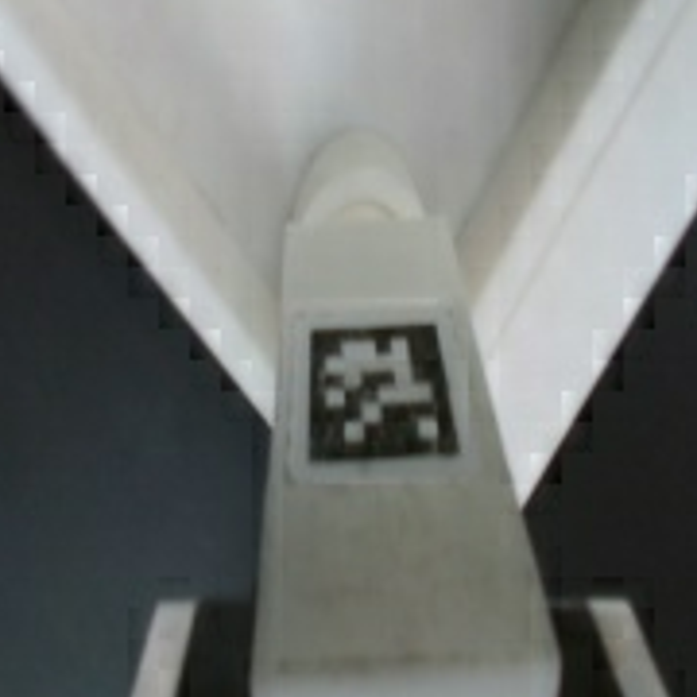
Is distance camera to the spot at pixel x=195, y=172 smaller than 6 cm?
no
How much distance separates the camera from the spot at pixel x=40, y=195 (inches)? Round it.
6 in
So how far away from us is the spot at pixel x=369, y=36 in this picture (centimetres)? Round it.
15 cm
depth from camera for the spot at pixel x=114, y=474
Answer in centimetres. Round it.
17 cm
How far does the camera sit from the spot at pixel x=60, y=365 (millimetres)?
160 mm
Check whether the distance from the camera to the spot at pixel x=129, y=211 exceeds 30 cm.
no
